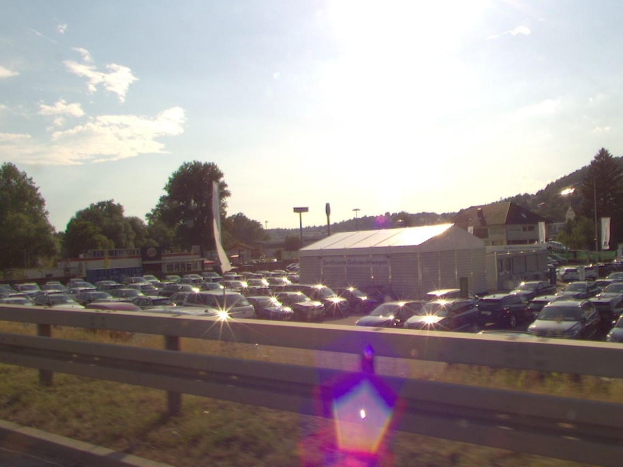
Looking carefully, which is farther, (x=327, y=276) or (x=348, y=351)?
(x=327, y=276)

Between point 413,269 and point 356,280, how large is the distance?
518 cm

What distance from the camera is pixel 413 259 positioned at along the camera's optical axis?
36.8 m

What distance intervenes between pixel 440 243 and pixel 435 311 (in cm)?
1616

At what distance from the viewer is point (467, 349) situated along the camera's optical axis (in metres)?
13.2

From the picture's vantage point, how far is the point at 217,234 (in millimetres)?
24735

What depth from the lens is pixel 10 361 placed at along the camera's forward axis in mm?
5706

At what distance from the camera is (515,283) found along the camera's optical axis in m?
47.3

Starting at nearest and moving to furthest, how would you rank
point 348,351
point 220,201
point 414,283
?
1. point 348,351
2. point 220,201
3. point 414,283

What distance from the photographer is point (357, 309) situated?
1323 inches

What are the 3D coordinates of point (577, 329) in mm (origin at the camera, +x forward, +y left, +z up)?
(17497, -9059, -3151)

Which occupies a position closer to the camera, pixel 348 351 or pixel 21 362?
pixel 21 362

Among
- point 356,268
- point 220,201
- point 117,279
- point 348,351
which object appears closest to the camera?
point 348,351

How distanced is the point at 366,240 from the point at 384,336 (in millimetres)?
21732

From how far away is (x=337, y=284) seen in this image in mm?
41819

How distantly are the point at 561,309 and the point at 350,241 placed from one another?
86.5ft

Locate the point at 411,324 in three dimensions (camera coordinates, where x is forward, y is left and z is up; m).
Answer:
(21.35, -4.05, -3.53)

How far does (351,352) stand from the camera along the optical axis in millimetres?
21095

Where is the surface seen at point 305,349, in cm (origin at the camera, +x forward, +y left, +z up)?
(2249, 23, -461)

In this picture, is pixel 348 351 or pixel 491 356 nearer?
pixel 491 356

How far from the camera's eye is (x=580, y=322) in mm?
18097

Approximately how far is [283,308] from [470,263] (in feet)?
60.9

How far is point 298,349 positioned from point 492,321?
9.30m
